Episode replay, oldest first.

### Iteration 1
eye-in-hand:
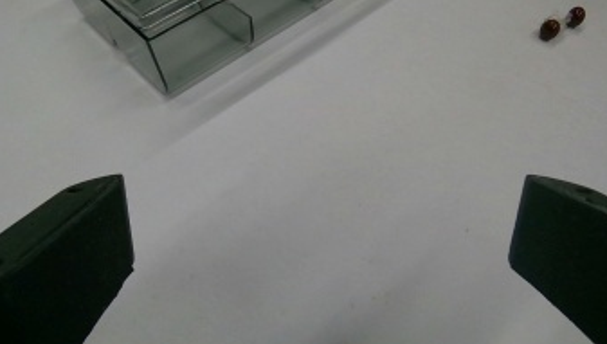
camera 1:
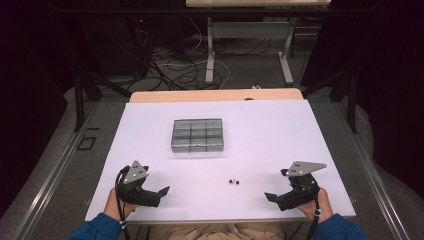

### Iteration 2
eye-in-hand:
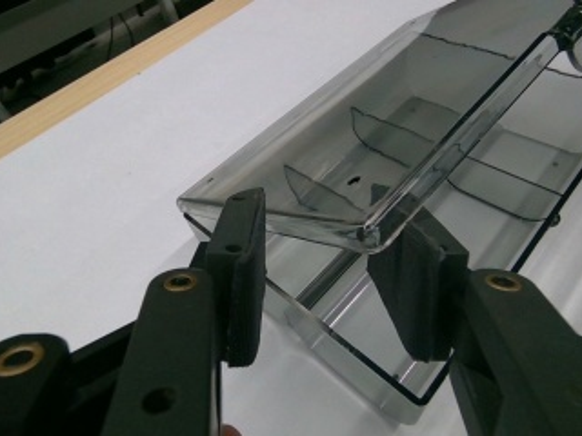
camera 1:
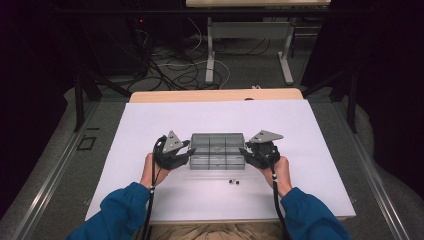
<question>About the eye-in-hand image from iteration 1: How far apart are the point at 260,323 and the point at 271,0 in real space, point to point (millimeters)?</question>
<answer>180 mm.</answer>
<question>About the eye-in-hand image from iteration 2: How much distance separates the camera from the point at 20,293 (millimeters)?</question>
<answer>218 mm.</answer>
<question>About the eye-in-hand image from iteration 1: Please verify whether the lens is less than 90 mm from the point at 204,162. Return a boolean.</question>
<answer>False</answer>
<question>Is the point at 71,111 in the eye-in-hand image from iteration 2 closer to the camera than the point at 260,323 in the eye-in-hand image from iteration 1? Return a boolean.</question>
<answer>False</answer>
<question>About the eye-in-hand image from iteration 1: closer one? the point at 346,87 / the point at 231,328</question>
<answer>The point at 231,328.</answer>
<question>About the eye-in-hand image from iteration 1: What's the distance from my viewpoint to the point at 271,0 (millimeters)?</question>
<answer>233 mm.</answer>
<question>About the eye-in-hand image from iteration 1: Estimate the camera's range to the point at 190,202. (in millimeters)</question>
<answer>188 mm.</answer>
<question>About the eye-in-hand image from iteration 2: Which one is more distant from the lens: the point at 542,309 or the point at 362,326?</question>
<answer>The point at 362,326.</answer>
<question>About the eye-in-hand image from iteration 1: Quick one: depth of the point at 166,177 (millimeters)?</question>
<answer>196 mm.</answer>
